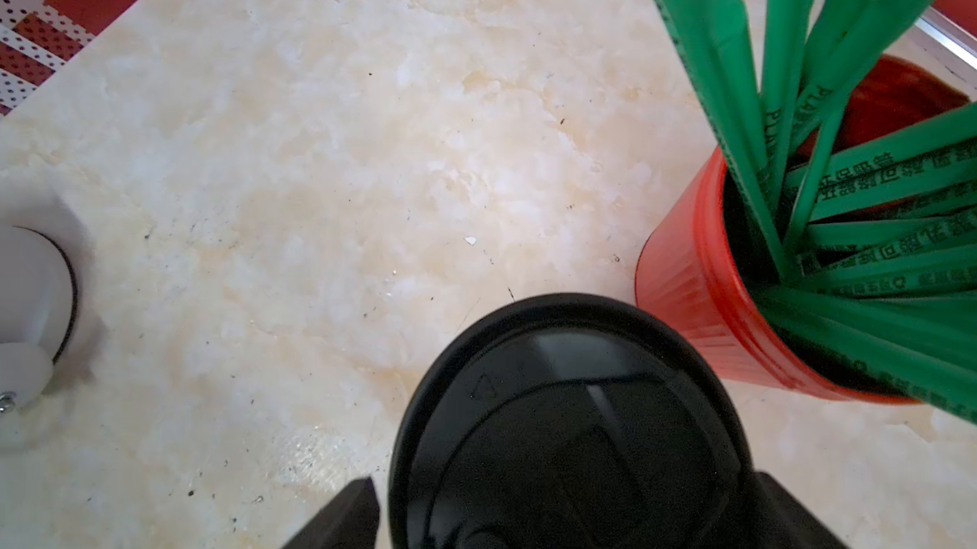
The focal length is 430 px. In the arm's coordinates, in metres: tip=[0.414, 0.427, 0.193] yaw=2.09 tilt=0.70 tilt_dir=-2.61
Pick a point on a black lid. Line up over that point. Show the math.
Black lid: at (570, 458)
Going straight down, the gripper lands at: (552, 509)
Offset right in the image ~ 0.004 m
Offset up in the image ~ 0.011 m
Image right, in the arm's axes = (cos(yaw), sin(yaw)) = (cos(2.09), sin(2.09)) = (-0.496, 0.868)
Image up, in the arm's axes = (-sin(yaw), cos(yaw)) = (-0.868, -0.496)
Move = offset right * image right + offset up * image up = 0.004 * (-0.496, 0.868) + 0.011 * (-0.868, -0.496) = (-0.012, -0.002) m
Goal = tip + move = (0.414, 0.427) + (-0.012, -0.002) = (0.402, 0.425) m
Length of the move = sqrt((-0.012)**2 + (-0.002)**2) = 0.012 m
Lined up before moving (within 0.02 m)? 0.012 < 0.02, so yes
